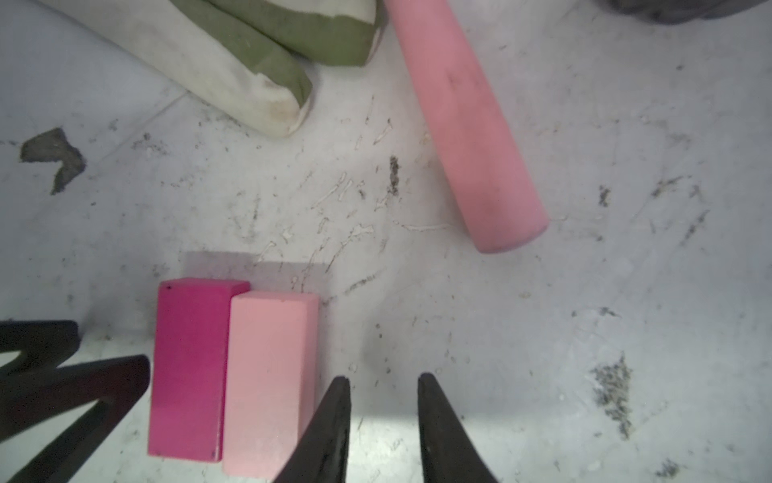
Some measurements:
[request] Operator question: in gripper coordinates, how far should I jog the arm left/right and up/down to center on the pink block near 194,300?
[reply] 2.7 in to the left, then 0.8 in up.
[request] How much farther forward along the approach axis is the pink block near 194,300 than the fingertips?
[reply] Approximately 0.8 in.
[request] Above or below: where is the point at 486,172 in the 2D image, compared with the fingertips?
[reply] Above.
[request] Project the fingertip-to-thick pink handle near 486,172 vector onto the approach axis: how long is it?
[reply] Approximately 0.9 in.
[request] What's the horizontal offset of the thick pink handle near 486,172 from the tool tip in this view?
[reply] 1.4 in to the right.
